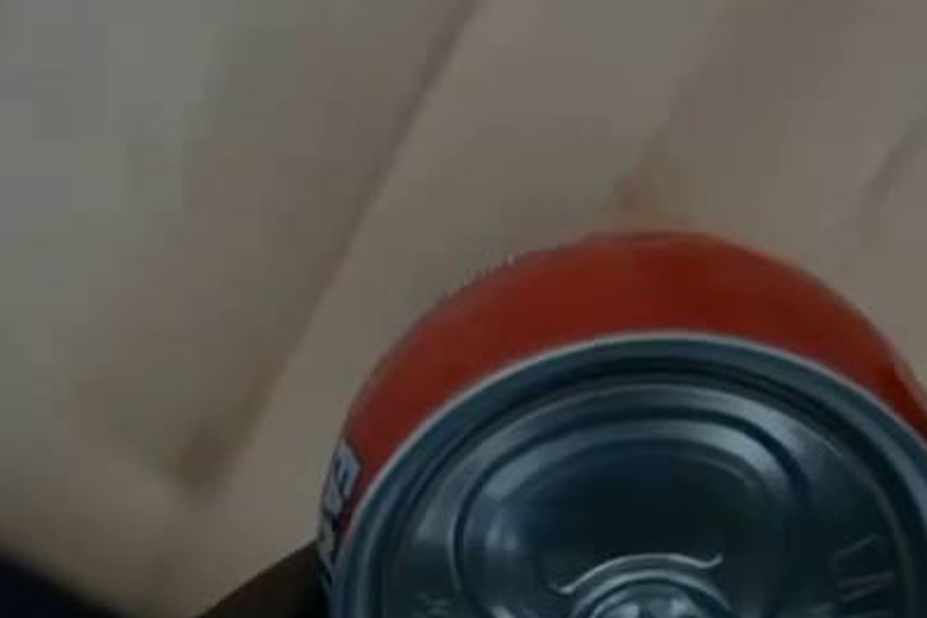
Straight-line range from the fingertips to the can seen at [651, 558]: 0.05 metres.
